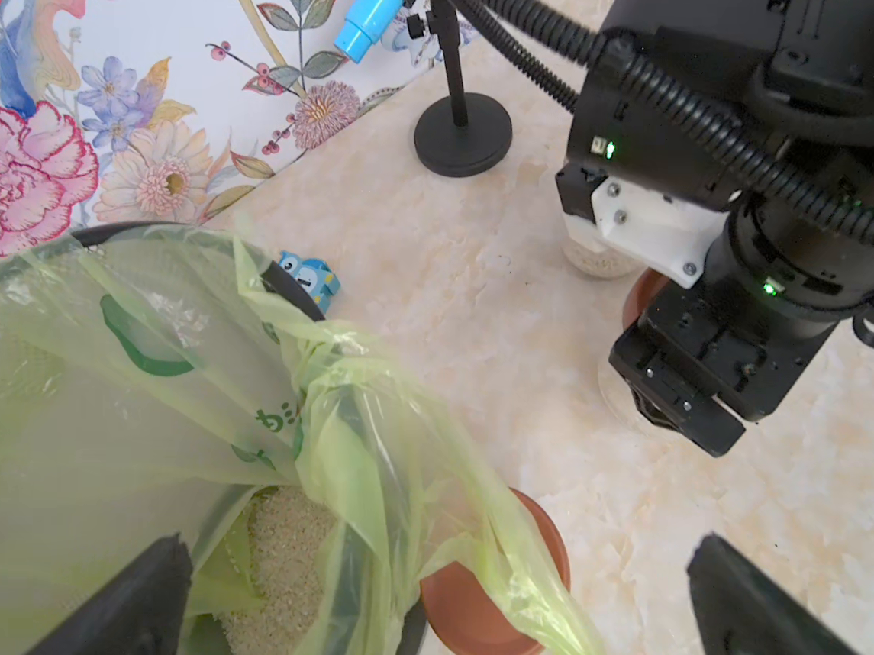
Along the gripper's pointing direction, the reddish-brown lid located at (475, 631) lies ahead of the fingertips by 9.6 cm.
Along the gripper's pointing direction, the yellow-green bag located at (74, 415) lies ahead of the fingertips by 14.2 cm.
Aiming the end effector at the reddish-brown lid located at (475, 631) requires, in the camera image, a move down.
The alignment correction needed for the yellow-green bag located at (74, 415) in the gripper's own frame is 18.7 cm left and 8.9 cm down.
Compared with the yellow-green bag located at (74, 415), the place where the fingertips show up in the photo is lower.
